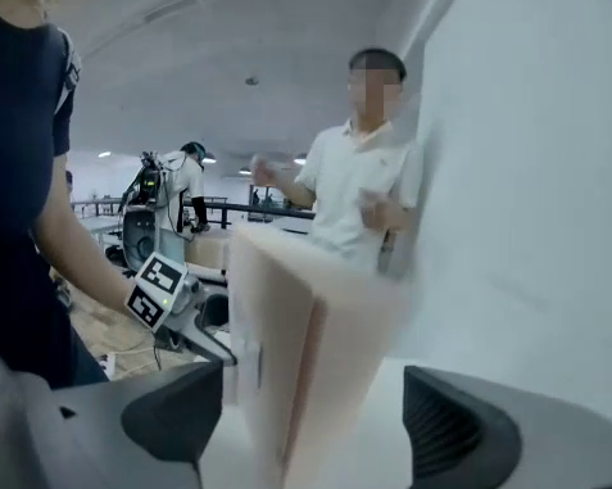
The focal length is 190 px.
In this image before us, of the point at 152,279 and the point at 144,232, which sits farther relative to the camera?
the point at 144,232

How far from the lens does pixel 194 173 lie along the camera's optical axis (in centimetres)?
133.2

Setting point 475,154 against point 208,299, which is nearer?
point 208,299

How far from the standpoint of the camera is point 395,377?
37.9 centimetres

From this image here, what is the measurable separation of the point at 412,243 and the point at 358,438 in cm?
67.3

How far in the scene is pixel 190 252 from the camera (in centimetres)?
161.6

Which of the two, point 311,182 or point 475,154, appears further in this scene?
point 311,182

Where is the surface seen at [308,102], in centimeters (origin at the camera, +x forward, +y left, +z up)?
(351.3, -4.3, 288.0)

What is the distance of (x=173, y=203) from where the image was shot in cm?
120.5

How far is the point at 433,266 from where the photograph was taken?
1.748ft

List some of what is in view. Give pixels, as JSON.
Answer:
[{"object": "box", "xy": [308, 353]}]

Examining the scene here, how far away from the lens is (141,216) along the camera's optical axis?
3.540 feet

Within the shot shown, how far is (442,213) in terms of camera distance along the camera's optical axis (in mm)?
531

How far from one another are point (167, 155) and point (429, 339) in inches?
70.79

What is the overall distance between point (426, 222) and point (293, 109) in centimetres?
425.9

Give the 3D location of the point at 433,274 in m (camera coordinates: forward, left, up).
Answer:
(0.523, -0.390, -0.082)

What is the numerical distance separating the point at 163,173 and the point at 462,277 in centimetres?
159.0

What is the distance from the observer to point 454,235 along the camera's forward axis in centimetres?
45.2
